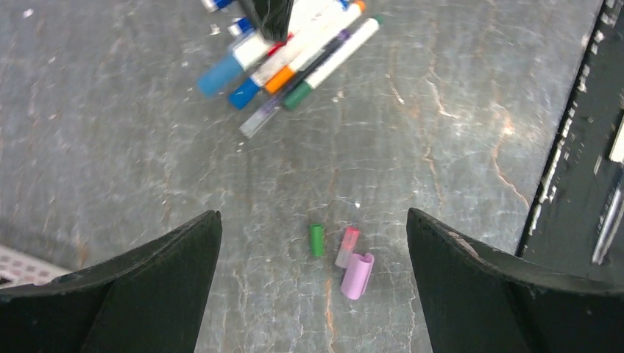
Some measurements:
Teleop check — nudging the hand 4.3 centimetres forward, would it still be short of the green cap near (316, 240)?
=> Yep.
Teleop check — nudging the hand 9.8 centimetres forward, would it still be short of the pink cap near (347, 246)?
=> Nope.
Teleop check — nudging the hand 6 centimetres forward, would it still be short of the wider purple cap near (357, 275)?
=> Nope.
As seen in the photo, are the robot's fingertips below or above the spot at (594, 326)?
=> Above.
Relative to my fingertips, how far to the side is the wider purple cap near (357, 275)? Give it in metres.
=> 0.041 metres right.
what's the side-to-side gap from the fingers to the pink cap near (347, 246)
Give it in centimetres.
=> 3.2 centimetres right.
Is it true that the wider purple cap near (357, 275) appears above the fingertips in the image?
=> Nope.
